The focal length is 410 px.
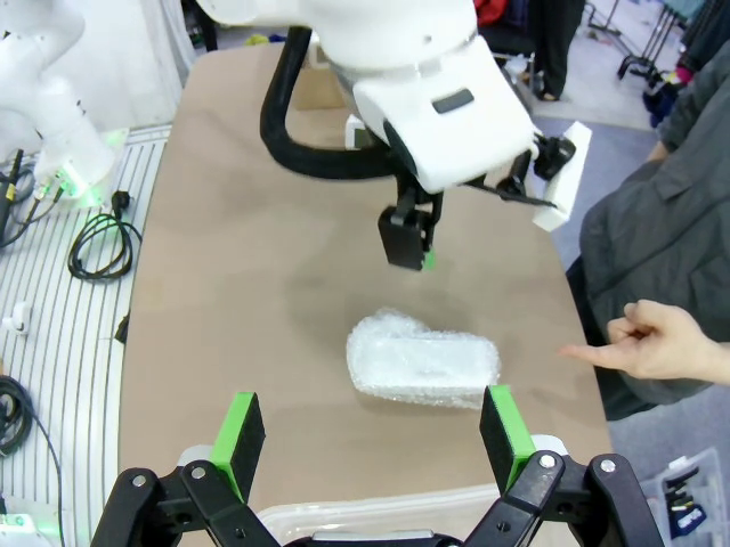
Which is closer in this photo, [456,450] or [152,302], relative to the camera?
[456,450]

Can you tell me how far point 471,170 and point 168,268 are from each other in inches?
18.12

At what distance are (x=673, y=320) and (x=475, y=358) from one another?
0.687 feet

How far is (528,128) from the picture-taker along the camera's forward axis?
0.189 meters

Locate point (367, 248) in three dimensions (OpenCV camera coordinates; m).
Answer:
(0.004, -0.042, 0.548)

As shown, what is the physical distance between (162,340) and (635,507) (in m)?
0.514

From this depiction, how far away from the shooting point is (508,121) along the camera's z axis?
7.39 inches

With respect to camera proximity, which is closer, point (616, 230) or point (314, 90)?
point (616, 230)

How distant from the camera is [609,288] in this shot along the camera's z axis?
1.972ft

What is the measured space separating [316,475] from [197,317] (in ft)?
0.791

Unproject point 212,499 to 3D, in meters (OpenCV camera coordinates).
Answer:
(-0.036, 0.051, 0.083)

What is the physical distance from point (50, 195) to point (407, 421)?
32.68 inches

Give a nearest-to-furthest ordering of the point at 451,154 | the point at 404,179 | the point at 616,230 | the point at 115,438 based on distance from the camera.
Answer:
1. the point at 451,154
2. the point at 404,179
3. the point at 115,438
4. the point at 616,230

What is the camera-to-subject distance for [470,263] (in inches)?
21.38

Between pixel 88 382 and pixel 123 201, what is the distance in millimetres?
359

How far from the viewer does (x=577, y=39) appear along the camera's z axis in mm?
2765

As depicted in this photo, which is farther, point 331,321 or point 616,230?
point 616,230

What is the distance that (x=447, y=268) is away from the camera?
539 mm

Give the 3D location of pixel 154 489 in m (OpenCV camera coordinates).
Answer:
(-0.051, 0.051, 0.084)

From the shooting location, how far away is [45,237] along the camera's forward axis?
69.9 centimetres

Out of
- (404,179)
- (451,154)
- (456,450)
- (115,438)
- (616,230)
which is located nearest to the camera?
(451,154)

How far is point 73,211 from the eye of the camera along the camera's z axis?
2.398 feet

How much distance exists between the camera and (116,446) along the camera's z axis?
52.7 centimetres
